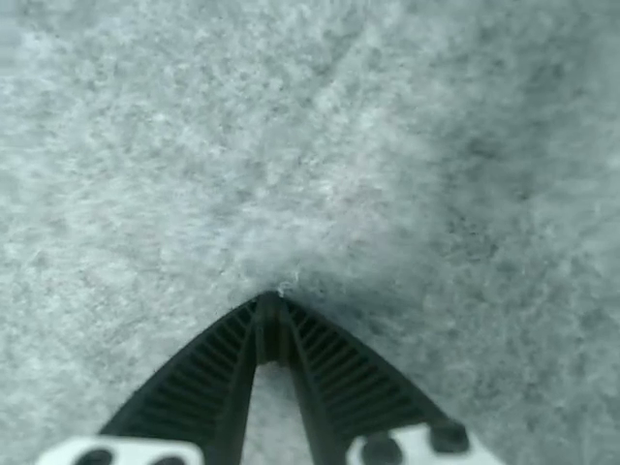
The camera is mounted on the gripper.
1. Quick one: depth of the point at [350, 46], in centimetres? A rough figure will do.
It's 12 cm away.
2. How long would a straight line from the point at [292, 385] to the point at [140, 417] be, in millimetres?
Best guess: 63 mm.
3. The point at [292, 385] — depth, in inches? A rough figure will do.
It's 5 in away.
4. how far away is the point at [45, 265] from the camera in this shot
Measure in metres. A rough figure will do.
Somewhere near 0.13 m.
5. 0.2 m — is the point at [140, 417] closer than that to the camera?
Yes
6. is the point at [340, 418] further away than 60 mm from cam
Yes
